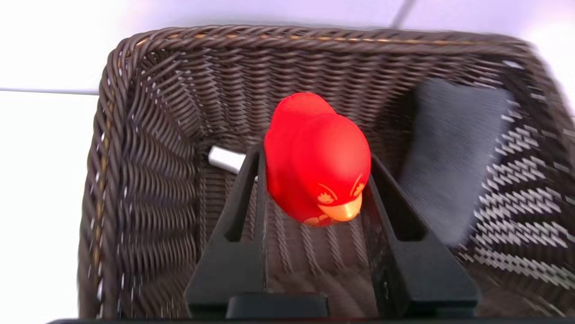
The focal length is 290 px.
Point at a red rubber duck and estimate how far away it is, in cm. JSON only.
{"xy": [318, 156], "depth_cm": 8.7}
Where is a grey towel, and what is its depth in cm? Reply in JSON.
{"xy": [460, 124], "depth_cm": 20.5}
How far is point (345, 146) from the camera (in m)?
0.088
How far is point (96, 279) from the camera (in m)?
0.136
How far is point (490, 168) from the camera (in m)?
0.199
